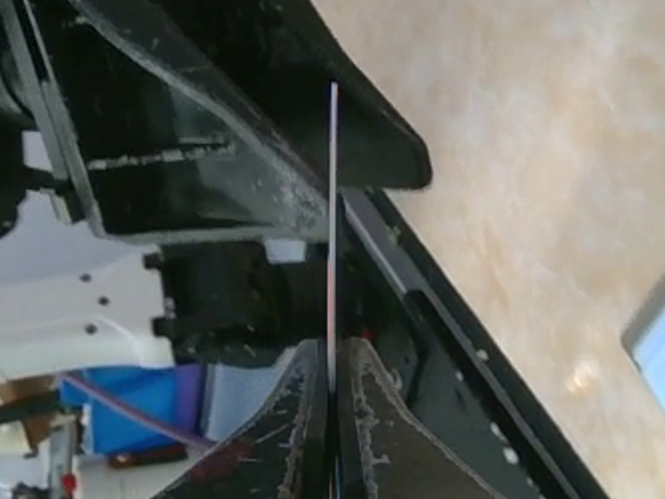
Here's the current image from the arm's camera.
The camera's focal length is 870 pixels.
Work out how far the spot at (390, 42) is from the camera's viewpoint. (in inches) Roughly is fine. 23 in
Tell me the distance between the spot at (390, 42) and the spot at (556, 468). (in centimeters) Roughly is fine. 30 cm
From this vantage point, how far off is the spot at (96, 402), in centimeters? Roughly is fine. 107 cm
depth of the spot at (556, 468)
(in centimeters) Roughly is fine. 43 cm
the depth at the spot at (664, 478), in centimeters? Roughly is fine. 36 cm
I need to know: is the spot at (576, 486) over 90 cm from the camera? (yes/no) no
